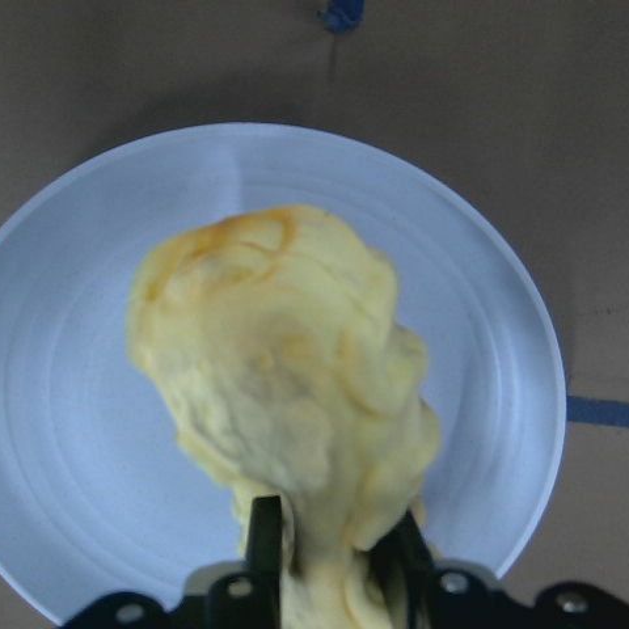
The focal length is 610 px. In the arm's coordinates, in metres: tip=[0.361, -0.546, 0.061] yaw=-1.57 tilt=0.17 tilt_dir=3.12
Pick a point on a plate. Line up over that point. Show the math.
Plate: pixel (76, 492)
Where the gripper would land: (330, 538)
Error right in the picture ≈ -0.089 m
Error up in the picture ≈ -0.021 m (as if seen from straight overhead; perspective puts the point's pixel above the landing spot)
Picture right, in the arm's axes = (cos(yaw), sin(yaw)) = (cos(-1.57), sin(-1.57)) = (0.001, -1.000)
Picture up, in the arm's axes = (-sin(yaw), cos(yaw)) = (1.000, 0.001)
Move = error right × picture right + error up × picture up = -0.089 × (0.001, -1.000) + (-0.021) × (1.000, 0.001) = (-0.021, 0.089) m
Goal = tip + move = (0.361, -0.546) + (-0.021, 0.089) = (0.340, -0.457) m
Length of the move = √((-0.021)² + 0.089²) = 0.091 m
Lined up already (within 0.02 m)? 0.091 ≥ 0.02, so no
